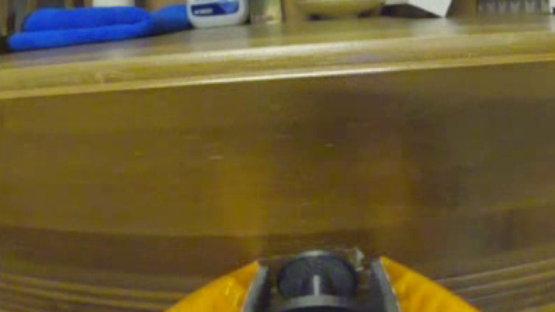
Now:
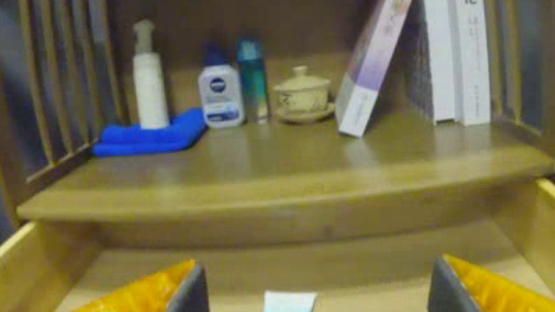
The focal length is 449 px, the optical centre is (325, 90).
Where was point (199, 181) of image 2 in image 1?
[145, 53]
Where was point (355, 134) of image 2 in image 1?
[432, 10]
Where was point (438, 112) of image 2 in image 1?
out of view
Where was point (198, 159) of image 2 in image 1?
[160, 45]
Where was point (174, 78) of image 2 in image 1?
out of view
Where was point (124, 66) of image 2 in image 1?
out of view
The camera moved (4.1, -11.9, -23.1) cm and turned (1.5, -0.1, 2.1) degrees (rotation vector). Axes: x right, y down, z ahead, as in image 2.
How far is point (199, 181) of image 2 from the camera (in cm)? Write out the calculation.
Same point in image 1: (145, 53)
Lens distortion: too large to triangulate
Estimated depth: about 43.6 cm
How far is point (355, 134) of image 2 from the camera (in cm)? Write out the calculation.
Same point in image 1: (432, 10)
Lens distortion: too large to triangulate
Estimated depth: about 55.0 cm
